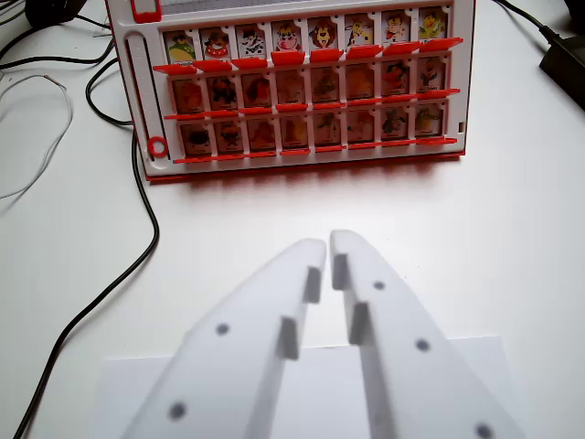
| the red-and-white flap board at pixel (302, 169) distance from the surface at (9, 403) | 29 centimeters |
| the surface at (274, 227) distance from the surface at (71, 17) | 47 centimeters |
| the surface at (267, 327) distance from the surface at (560, 248) | 29 centimeters |
